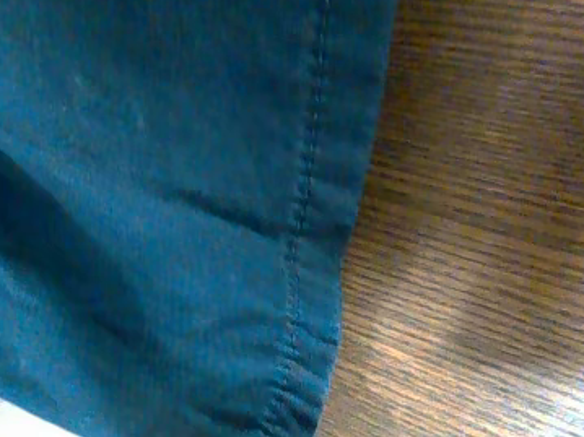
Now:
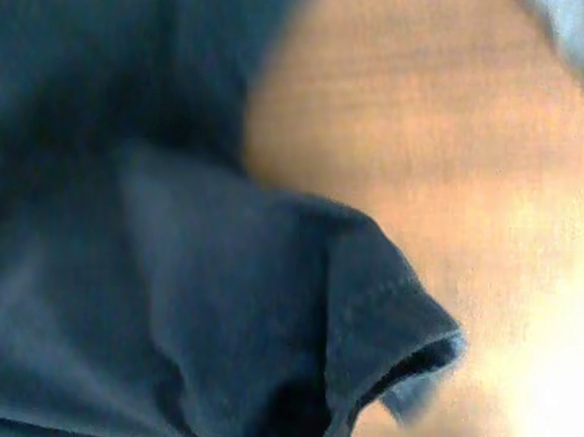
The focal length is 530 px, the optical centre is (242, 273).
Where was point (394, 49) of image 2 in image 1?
out of view
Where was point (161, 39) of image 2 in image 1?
out of view
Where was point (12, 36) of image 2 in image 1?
out of view
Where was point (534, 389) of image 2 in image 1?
out of view
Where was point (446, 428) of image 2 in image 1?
out of view
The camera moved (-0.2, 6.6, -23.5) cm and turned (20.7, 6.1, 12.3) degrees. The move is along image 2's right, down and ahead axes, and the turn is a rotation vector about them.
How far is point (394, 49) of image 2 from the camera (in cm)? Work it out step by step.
In image 1: out of view, so can't triangulate
Depth by eye ≈ 31.8 cm
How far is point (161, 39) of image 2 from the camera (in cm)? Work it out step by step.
In image 1: out of view, so can't triangulate
Depth by eye ≈ 36.8 cm
